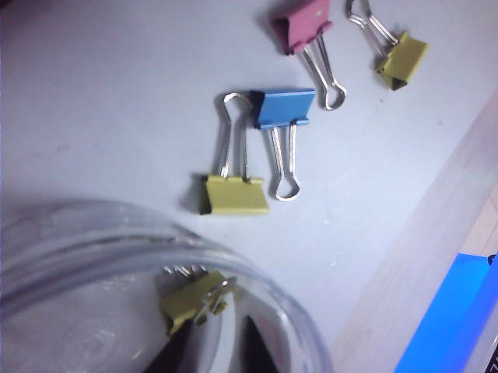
Lateral shift needed to align the end effector with the yellow clip at (397, 67)? Use centimeters. Number only. Use signs: + is right.
7.9
How much approach distance remains between the fingertips and the stray teal binder clip at (278, 108)? Use centimeters. Number only.
7.7
Tell me the up/down offset of the yellow clip at (397, 67) relative to the end effector's line of sight in the wrist image. Use centimeters. Number only. Count down as positive.
-4.5
Is it a move to the right to line the TCP up with the stray teal binder clip at (278, 108)?
yep
